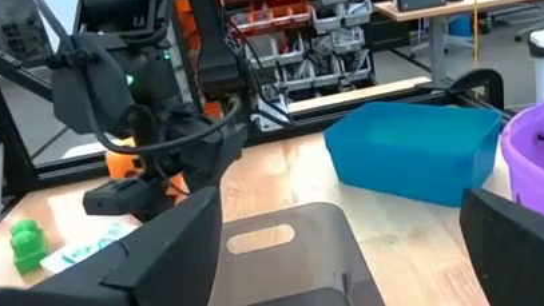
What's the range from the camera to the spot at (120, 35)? 35.1 centimetres.
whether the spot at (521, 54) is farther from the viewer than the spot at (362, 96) Yes.
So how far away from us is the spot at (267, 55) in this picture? 230.8 centimetres.
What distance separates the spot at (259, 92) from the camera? 70.8 centimetres.
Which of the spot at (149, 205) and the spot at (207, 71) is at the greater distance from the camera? The spot at (207, 71).
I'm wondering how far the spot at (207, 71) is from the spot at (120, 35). 29.3 centimetres.
